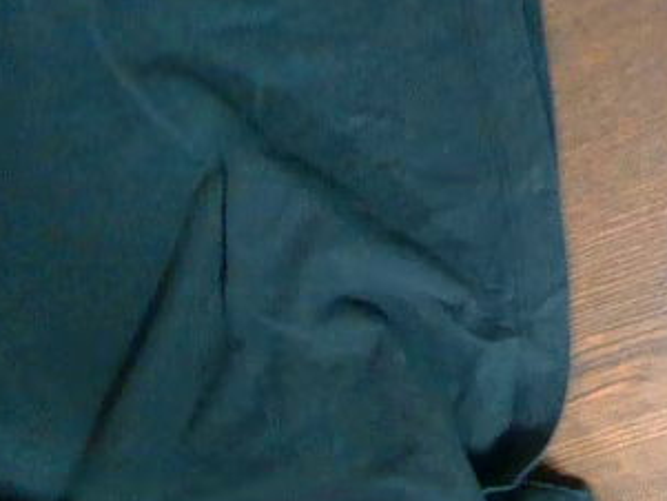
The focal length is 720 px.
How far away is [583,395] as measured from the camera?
0.314 meters

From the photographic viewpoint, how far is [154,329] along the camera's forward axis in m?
0.382

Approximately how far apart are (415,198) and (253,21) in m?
0.107

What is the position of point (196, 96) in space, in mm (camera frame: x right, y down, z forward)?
(-61, -70, 355)

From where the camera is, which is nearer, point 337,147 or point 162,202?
point 337,147

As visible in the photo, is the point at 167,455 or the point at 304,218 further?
the point at 167,455

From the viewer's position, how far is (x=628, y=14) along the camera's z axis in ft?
0.935

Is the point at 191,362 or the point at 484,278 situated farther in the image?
the point at 191,362

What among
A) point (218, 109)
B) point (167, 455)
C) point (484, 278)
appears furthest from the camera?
point (167, 455)

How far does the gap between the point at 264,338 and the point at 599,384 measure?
160 millimetres

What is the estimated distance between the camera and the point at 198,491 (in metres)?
0.388

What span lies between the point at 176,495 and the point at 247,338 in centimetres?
10.2

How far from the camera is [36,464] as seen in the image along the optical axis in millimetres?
421

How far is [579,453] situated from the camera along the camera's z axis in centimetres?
31.9

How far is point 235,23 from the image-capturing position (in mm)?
343

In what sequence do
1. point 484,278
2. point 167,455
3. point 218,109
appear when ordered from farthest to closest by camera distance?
point 167,455, point 218,109, point 484,278

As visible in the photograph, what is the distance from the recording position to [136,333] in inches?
15.22

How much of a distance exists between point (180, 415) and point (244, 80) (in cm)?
17.0

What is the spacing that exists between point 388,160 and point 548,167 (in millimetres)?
71

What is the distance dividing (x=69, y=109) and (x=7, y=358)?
0.138 meters

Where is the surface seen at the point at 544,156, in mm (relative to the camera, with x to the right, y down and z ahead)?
(90, -40, 300)

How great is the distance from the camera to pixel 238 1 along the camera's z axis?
34.1 centimetres

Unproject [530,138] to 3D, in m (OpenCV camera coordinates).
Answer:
(0.084, -0.048, 0.301)
